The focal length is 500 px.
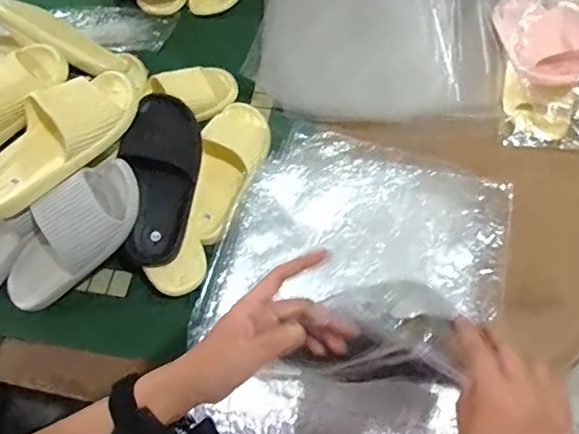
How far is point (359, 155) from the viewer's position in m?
0.804

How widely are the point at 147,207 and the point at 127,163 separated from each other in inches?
2.55

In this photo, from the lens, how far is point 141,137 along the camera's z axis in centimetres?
72.2

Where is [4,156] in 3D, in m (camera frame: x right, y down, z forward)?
(-0.373, -0.079, 0.683)

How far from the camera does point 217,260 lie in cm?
73.0

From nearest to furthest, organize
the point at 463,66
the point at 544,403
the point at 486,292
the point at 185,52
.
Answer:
the point at 544,403
the point at 486,292
the point at 463,66
the point at 185,52

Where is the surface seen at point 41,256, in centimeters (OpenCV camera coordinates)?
(-34.4, 5.6, 71.5)

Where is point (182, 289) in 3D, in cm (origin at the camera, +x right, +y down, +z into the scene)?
(-14.9, 10.1, 70.7)

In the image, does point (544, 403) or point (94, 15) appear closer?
point (544, 403)

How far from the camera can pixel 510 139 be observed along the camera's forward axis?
80.6 centimetres

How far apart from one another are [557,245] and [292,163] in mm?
402

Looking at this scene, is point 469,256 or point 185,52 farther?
point 185,52

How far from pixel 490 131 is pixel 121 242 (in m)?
0.576

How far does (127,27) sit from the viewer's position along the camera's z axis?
3.147 feet

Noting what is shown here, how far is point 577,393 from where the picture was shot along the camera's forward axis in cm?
63.9

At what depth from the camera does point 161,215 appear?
27.62 inches

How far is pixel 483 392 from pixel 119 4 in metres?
0.920

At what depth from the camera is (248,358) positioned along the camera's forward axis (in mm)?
371

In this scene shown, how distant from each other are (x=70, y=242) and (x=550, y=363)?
0.670 meters

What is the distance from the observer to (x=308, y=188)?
76.6 centimetres

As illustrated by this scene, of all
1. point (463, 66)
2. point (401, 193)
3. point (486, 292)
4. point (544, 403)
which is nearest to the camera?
point (544, 403)

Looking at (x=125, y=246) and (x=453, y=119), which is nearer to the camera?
(x=125, y=246)

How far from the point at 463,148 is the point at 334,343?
49.3cm
